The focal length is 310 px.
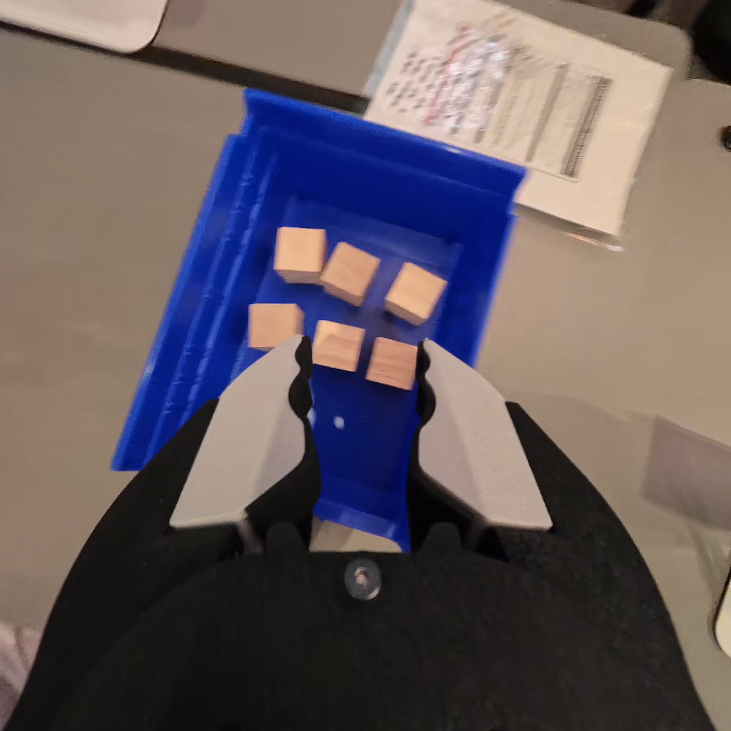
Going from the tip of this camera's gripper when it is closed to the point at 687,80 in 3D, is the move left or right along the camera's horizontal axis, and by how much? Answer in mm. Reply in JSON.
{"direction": "right", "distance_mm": 377}

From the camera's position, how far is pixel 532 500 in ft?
0.213

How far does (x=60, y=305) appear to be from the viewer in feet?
1.027

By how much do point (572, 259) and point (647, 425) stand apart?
18.6 centimetres

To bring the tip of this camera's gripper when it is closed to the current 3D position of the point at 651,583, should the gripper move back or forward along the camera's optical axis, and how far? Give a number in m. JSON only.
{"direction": "back", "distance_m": 0.090}

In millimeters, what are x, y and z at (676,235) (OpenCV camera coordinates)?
(341, -142, 337)

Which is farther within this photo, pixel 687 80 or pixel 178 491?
pixel 687 80

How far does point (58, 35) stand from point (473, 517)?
1.920 ft

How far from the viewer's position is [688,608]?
0.318 meters

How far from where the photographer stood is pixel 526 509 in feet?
0.207

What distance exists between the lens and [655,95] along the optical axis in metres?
0.324

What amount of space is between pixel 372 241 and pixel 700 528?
1.493 feet

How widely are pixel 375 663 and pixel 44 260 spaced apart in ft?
1.494

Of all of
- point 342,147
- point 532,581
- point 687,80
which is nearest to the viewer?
point 532,581

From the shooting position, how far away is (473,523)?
0.062 m

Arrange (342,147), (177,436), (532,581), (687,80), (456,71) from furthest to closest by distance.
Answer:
1. (687,80)
2. (456,71)
3. (342,147)
4. (177,436)
5. (532,581)

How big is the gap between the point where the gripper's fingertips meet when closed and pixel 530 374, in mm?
235

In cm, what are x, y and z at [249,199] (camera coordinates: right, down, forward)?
(-9.5, -13.6, 25.1)

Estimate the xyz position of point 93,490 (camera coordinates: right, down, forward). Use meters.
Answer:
(-0.267, 0.123, 0.302)

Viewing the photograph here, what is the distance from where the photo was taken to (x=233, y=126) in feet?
1.061

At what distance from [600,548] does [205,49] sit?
508mm

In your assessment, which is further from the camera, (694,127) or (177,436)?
(694,127)

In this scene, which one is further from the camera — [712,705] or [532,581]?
[712,705]

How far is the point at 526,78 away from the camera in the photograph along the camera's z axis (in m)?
0.326

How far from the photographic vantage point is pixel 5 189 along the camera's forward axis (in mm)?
319

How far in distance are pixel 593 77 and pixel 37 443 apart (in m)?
0.686

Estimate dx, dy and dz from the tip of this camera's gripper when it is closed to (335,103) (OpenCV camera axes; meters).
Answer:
(-0.031, -0.268, 0.182)
